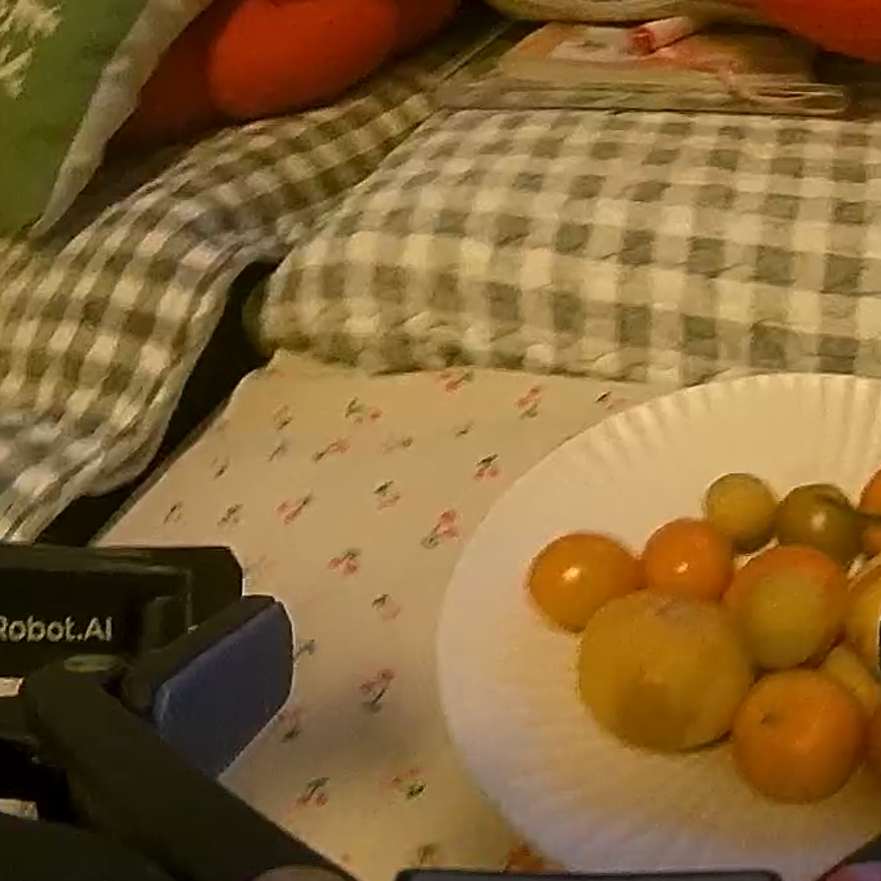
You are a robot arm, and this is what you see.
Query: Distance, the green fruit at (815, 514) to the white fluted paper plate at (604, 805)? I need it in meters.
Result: 0.116 meters or so.
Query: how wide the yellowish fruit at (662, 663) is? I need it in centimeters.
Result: Probably around 4.9 centimeters.
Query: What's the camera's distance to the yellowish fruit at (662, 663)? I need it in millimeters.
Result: Roughly 258 millimeters from the viewpoint.
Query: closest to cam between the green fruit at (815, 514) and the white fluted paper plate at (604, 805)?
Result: It's the white fluted paper plate.
